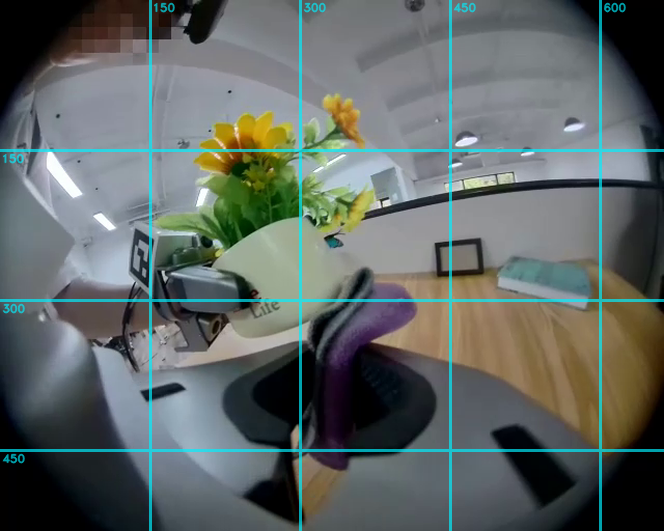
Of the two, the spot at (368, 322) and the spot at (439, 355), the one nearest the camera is the spot at (368, 322).
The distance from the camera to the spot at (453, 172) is 4.297 m.
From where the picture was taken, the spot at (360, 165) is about 4.400 m away.
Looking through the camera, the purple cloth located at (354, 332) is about 0.079 m away.
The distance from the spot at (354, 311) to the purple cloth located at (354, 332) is 0.011 m.
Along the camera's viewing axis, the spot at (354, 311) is 0.082 m out.
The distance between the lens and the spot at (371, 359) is 0.075 m.
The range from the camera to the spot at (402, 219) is 0.518 m.
